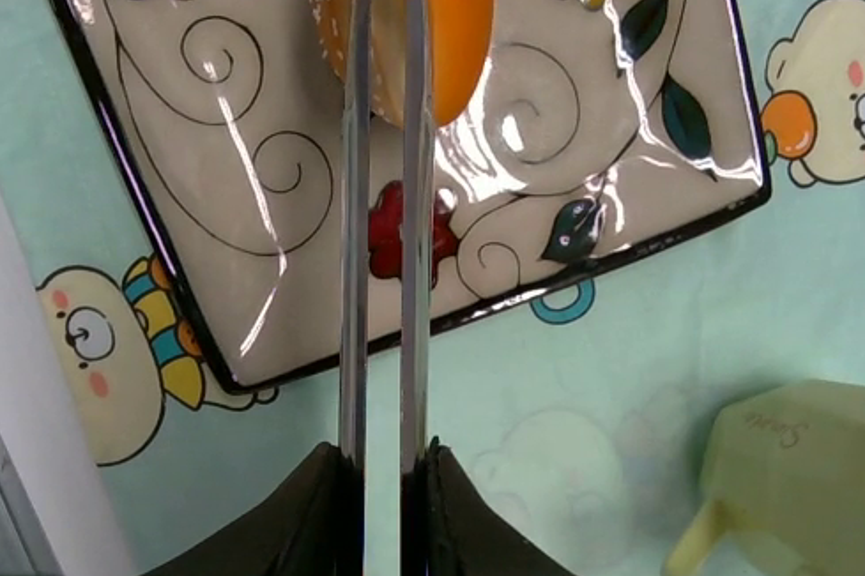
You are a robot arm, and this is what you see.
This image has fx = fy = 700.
Straight-line range from the fingertips to the square flowered plate seen at column 627, row 181: 154 millimetres.
Straight-line range from the fingertips to the small glossy orange-brown bun seen at column 459, row 22: 125 millimetres.
